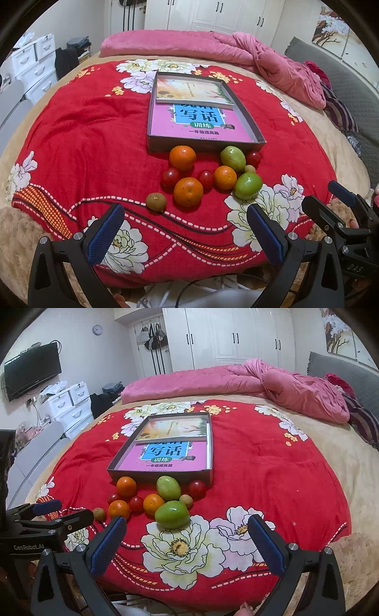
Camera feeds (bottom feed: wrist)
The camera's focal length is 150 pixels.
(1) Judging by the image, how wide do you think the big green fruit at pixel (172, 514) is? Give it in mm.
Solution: About 51 millimeters across.
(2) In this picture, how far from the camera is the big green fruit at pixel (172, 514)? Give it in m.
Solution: Approximately 0.21 meters.
